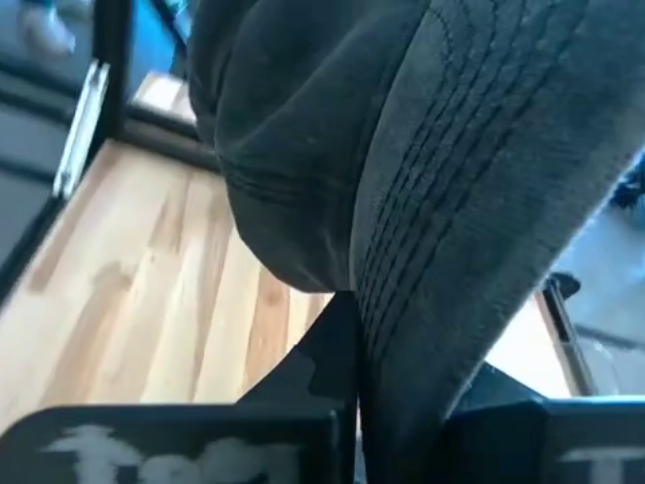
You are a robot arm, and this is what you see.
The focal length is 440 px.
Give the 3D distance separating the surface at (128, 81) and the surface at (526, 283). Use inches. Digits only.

23.1

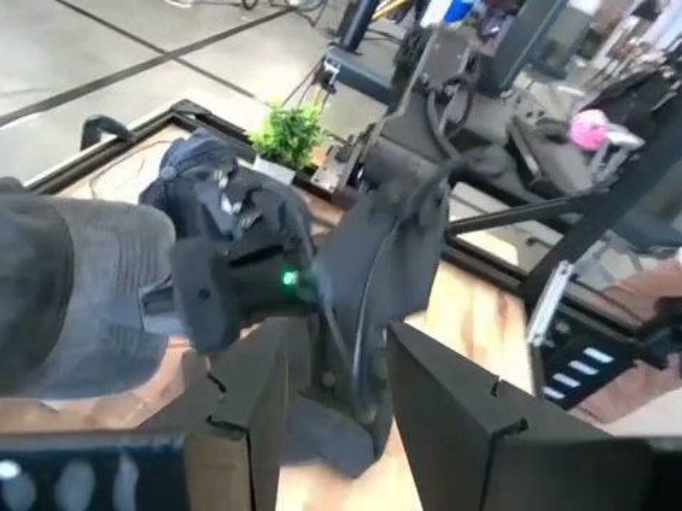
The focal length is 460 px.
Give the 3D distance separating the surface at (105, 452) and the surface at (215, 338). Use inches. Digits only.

8.1

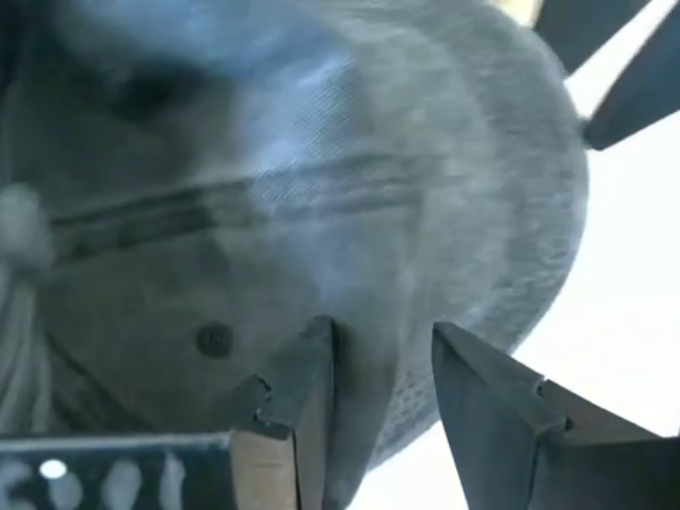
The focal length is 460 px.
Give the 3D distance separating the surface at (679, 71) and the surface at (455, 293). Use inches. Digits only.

3.4

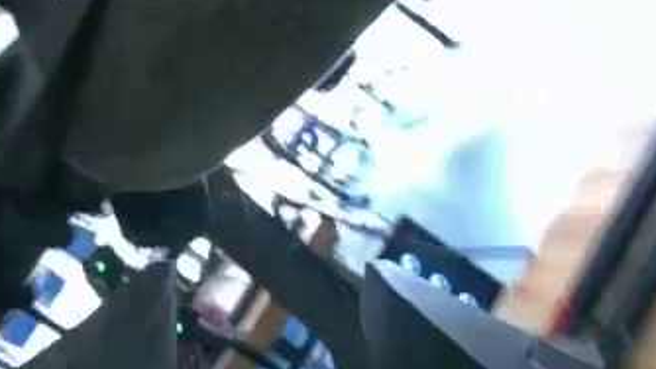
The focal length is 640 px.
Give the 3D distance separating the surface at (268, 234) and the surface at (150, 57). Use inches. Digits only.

11.2

